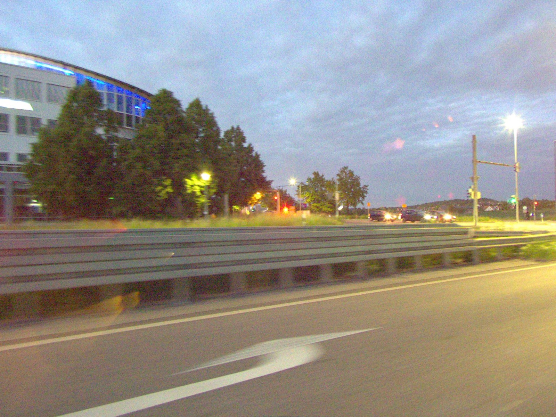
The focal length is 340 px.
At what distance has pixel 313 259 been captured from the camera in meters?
6.57

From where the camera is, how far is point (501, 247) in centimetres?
1070

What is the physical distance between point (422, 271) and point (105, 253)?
7.05 meters

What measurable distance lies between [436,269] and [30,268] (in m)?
8.33

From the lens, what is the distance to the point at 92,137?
90.9ft

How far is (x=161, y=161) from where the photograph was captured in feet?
91.4

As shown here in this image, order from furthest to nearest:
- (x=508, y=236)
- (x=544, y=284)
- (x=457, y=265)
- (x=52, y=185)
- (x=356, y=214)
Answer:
1. (x=356, y=214)
2. (x=52, y=185)
3. (x=508, y=236)
4. (x=457, y=265)
5. (x=544, y=284)

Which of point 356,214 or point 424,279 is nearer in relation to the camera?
point 424,279

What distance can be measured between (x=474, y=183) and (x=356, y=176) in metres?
47.0

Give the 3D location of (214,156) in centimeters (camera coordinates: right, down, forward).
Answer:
(-601, -471, 3278)

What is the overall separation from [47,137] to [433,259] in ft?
94.0

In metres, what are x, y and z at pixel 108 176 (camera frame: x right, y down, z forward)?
(-14.65, -2.67, 29.97)

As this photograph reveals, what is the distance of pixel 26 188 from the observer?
104ft

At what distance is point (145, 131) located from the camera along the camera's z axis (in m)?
27.1

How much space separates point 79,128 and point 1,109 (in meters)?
13.1

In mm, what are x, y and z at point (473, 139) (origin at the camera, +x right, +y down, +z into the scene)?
(17805, -6083, 30823)

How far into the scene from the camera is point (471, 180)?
30.7 metres

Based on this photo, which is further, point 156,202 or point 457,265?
point 156,202

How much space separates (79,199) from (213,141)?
41.3ft

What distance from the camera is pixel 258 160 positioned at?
47.5 meters

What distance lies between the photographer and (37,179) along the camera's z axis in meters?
27.3

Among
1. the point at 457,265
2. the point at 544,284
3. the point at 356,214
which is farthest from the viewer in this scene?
the point at 356,214
